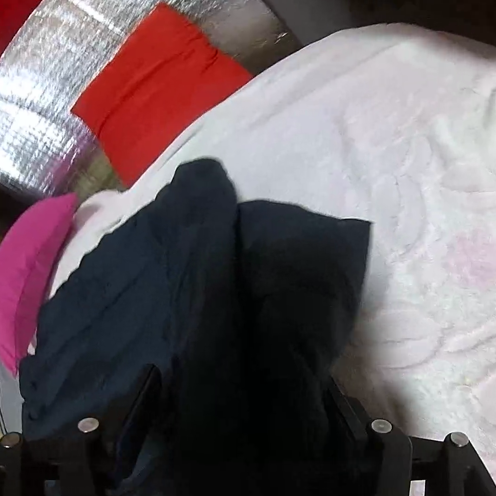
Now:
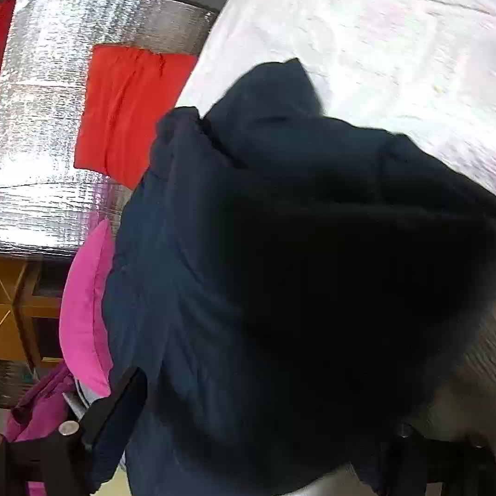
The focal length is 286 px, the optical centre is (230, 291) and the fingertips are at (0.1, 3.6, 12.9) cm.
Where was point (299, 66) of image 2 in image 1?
[367, 232]
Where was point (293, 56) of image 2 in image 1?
[368, 216]
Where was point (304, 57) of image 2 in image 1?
[380, 226]
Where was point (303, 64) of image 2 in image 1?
[373, 233]
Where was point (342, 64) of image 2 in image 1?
[410, 274]
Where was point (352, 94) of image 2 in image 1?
[399, 317]
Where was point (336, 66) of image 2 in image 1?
[403, 270]
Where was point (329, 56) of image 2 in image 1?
[405, 252]
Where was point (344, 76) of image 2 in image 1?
[405, 289]
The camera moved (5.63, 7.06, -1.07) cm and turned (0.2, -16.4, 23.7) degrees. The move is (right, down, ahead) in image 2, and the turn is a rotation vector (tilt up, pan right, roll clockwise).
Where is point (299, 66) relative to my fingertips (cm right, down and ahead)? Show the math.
Match in image 1: (367, 232)
Lens distortion: significant, but it mostly cancels in the depth
Corrected for the turn = (367, 232) rotated by (-0.2, 16.4, -23.7) degrees = (438, 144)
Shift in x = 438 - 299 = 139 px
Pixels from centre = 438 - 230 = 208 px
Depth = (focal length × move right - pixels from centre × move ahead) / shift = (286 × 5.63 - 208 × (-1.07)) / 139 = (1610.18 - (-222.56)) / 139 = 1832.74 / 139 = 13.2 cm
Right of the camera ≈ 4.2 cm
Down from the camera ≈ -13.9 cm
From the fingertips = (right, down, depth) - fingertips = (4.2, -13.9, 13.2) - (0.1, 3.6, 12.9) = (4.1, -17.5, 0.3) cm
Between the fingers? no
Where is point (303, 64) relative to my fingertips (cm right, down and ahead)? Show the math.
Match in image 1: (373, 233)
Lens distortion: significant, but it mostly cancels in the depth
Corrected for the turn = (373, 233) rotated by (-0.2, 16.4, -23.7) degrees = (447, 141)
Shift in x = 447 - 303 = 144 px
Pixels from centre = 447 - 230 = 217 px
Depth = (focal length × move right - pixels from centre × move ahead) / shift = (286 × 5.63 - 217 × (-1.07)) / 144 = (1610.18 - (-232.19)) / 144 = 1842.37 / 144 = 12.8 cm
Right of the camera ≈ 4.4 cm
Down from the camera ≈ -13.7 cm
From the fingertips = (right, down, depth) - fingertips = (4.4, -13.7, 12.8) - (0.1, 3.6, 12.9) = (4.3, -17.3, -0.1) cm
Between the fingers? no
